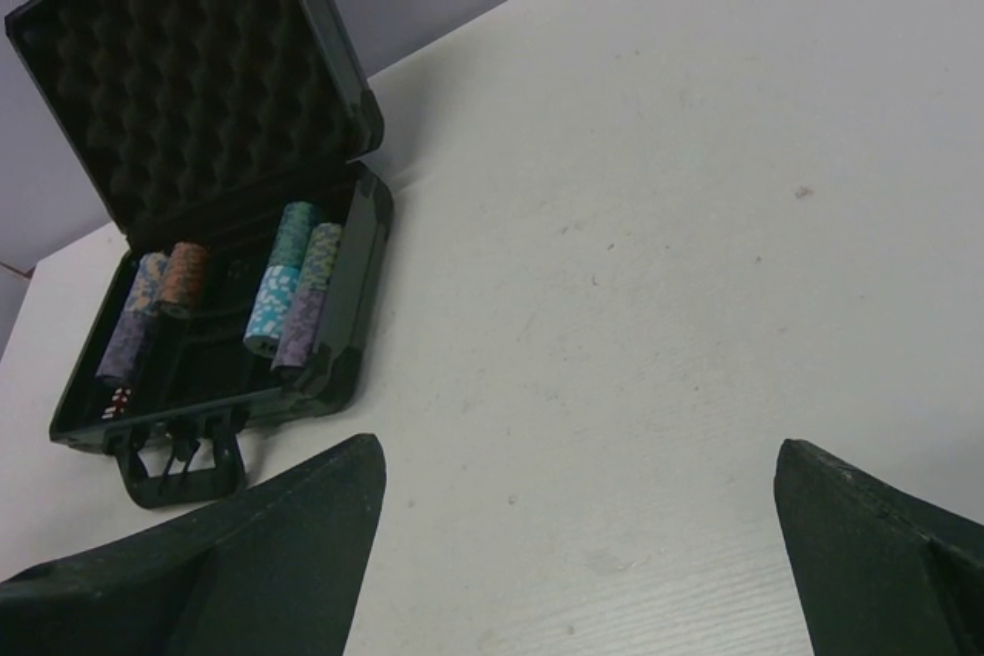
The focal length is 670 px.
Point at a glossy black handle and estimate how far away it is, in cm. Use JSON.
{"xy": [190, 485], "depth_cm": 51.7}
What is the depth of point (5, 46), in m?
0.650
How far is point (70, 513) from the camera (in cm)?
60.8
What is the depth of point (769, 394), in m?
0.367
